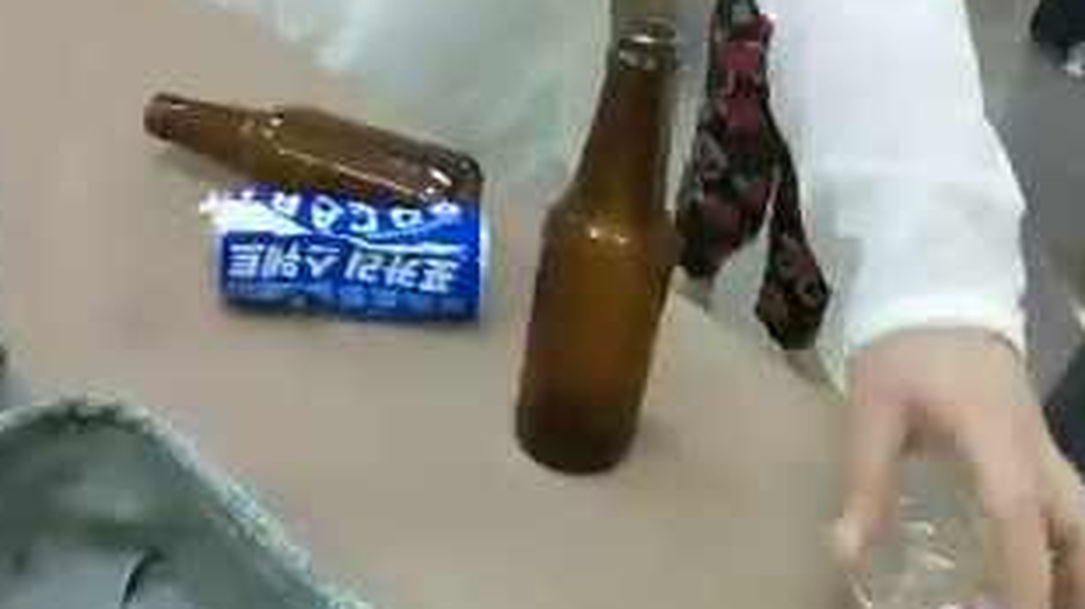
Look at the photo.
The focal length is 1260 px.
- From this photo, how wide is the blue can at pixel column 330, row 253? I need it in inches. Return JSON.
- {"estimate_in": 2.1}
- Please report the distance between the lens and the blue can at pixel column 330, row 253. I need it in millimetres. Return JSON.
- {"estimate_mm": 571}
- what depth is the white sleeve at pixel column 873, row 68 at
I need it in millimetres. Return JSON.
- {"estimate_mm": 489}
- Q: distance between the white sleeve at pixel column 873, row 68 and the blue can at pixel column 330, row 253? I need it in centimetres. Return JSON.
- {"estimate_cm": 25.6}
